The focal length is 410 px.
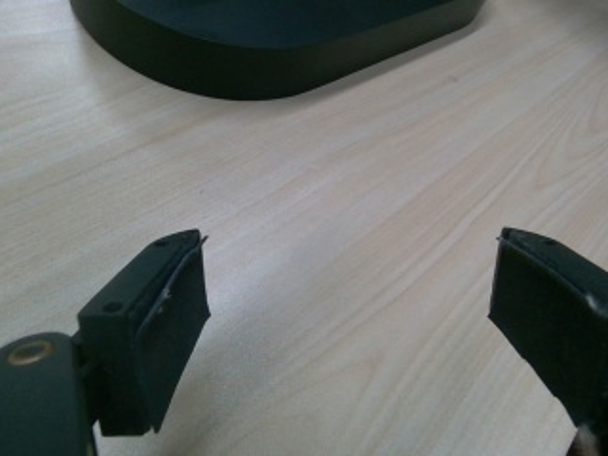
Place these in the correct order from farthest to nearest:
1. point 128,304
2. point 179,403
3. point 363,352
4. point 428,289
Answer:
point 428,289, point 363,352, point 179,403, point 128,304

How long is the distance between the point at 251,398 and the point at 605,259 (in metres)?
0.188

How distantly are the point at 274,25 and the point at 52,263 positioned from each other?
13.8 centimetres

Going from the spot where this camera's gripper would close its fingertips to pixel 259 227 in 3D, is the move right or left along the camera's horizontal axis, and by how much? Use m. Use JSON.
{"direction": "left", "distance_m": 0.029}

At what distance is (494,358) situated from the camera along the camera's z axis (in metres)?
0.160

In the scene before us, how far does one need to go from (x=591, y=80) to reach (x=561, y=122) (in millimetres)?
74

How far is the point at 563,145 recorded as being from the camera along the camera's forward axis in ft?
0.802

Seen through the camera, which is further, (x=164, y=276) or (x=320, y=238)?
(x=320, y=238)

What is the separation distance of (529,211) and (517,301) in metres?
0.141

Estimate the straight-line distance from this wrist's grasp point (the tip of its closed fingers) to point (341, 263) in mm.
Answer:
52

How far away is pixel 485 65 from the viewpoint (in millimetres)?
267

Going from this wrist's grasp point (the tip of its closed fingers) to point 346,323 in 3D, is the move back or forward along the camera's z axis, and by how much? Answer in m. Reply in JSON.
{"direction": "forward", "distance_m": 0.039}

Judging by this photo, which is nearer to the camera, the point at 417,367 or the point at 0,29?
the point at 417,367

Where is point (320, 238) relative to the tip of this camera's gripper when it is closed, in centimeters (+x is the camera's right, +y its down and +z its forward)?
(-0.5, -0.3, 5.4)

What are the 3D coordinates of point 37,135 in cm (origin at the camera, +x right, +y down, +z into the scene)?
(-10.1, -3.5, 15.7)

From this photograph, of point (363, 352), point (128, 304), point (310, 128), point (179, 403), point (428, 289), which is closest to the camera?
point (128, 304)

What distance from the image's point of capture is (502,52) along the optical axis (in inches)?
11.07

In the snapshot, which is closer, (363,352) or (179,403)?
(179,403)

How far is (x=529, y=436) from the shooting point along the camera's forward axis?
5.84 inches

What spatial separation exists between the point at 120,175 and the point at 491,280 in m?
0.159

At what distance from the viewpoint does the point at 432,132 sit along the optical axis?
218 mm

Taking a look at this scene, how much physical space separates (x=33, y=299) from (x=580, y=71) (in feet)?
1.185

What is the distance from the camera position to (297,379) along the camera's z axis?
0.452ft

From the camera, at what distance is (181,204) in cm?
15.9

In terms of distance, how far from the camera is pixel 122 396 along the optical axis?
0.068 meters

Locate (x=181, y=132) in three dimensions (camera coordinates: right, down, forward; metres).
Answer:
(-0.052, -0.041, 0.175)

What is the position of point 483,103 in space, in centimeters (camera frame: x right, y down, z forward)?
(10.7, -7.4, 24.4)
